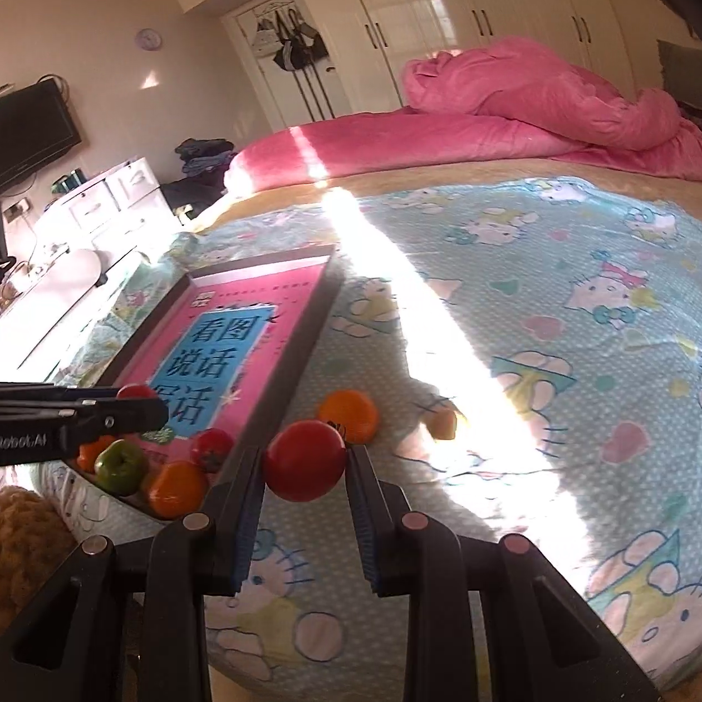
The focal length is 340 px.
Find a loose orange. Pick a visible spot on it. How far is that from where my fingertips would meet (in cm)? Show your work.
Where the fingertips would meet: pixel (309, 462), depth ≈ 12.9 cm
Loose orange: pixel (348, 416), depth ≈ 20.7 cm
Forward = object depth - fingertip depth = 20.7 - 12.9 = 7.8 cm
Right of the fingertips ≈ 2.4 cm
Down from the fingertips ≈ -0.7 cm
Total distance = √(forward² + right² + down²) = √(7.8² + 2.4² + (-0.7)²) = 8.2 cm
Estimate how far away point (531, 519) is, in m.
0.138
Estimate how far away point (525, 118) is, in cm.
46.0
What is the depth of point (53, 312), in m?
1.032
